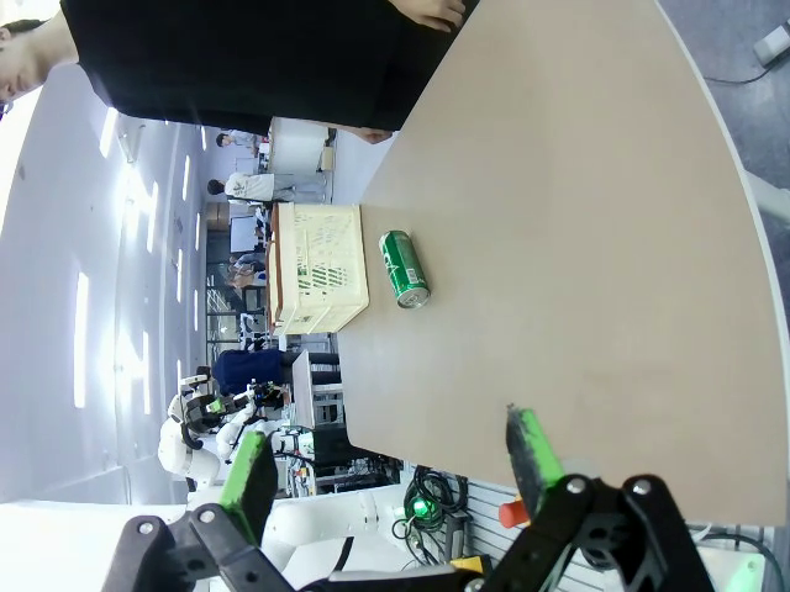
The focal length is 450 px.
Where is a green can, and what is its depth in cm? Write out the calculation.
Position in the image: (404, 267)
Edge pixels: (391, 231), (417, 307)
Span in the image = sqrt((417 - 391)**2 + (307 - 231)**2) = 80 px
Actual span ~ 12.9 cm
Depth = focal length * actual span / span in the image = 450 * 12.9 / 80 = 72.6 cm
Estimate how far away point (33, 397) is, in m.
2.192
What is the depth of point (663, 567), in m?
0.070
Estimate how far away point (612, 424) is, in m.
0.347
